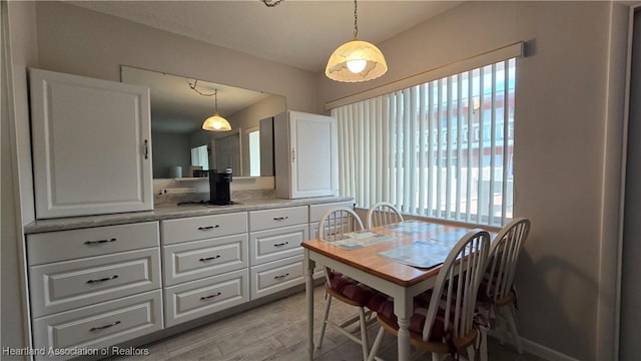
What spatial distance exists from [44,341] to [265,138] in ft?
7.24

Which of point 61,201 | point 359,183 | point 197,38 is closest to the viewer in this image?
point 61,201

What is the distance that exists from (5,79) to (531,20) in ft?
9.65

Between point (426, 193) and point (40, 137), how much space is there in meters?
2.79

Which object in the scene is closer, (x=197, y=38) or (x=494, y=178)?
(x=494, y=178)

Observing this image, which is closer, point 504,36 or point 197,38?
point 504,36

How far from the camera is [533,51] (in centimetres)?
159

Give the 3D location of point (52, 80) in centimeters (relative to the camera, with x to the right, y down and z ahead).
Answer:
(-166, -62, 154)

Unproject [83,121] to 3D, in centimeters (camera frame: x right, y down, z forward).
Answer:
(-156, -39, 164)

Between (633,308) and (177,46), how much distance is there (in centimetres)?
365

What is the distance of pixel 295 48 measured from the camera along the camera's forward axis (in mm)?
2639

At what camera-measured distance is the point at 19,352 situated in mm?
1274

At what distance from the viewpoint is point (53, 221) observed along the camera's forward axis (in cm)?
149

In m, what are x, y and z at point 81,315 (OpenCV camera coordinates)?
(-1.44, 0.81, 1.50)

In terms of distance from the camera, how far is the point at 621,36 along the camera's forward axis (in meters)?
1.30

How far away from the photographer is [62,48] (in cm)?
182

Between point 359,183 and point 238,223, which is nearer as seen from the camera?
point 238,223

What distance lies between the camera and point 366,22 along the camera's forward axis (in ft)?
7.27

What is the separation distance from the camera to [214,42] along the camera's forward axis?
8.03 feet

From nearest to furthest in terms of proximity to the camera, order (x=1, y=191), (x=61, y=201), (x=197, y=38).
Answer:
(x=1, y=191) → (x=61, y=201) → (x=197, y=38)

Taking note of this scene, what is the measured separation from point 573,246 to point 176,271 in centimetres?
257

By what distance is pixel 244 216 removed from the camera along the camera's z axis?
2.11 m

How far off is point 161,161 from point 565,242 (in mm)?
3019
